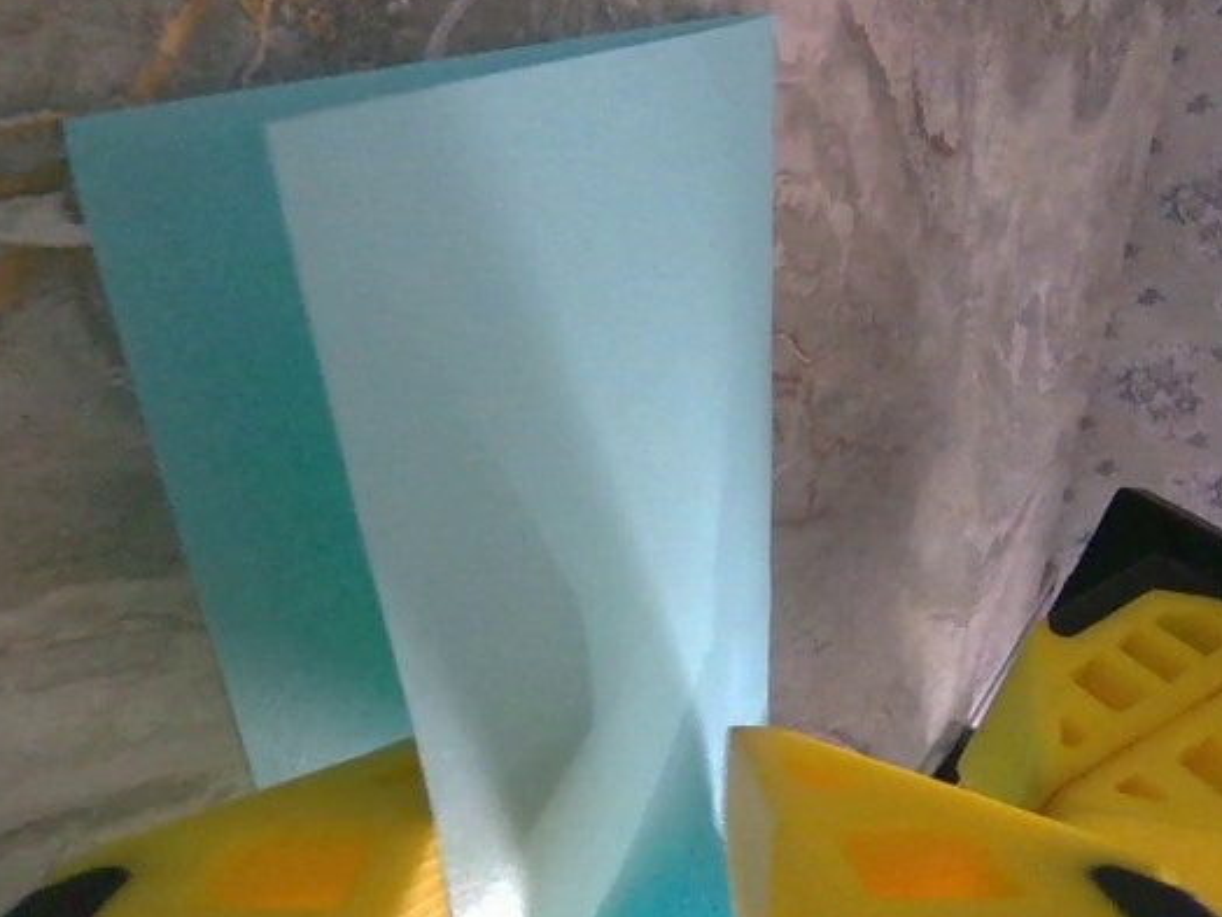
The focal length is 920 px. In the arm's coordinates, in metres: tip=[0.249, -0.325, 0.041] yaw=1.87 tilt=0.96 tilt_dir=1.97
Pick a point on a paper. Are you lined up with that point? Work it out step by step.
Paper: at (532, 458)
Going straight down, the gripper lands at: (568, 762)
Error right in the image ≈ 0.000 m
Error up in the image ≈ 0.034 m
Image right, in the arm's axes = (cos(yaw), sin(yaw)) = (cos(1.87), sin(1.87)) = (-0.295, 0.956)
Image up, in the arm's axes = (-sin(yaw), cos(yaw)) = (-0.956, -0.295)
Move = error right × image right + error up × image up = 0.000 × (-0.295, 0.956) + 0.034 × (-0.956, -0.295) = (-0.033, -0.010) m
Goal = tip + move = (0.249, -0.325) + (-0.033, -0.010) = (0.216, -0.335) m
Length of the move = √((-0.033)² + (-0.010)²) = 0.034 m
Lined up (within 0.02 m)? 0.034 ≥ 0.02, so no
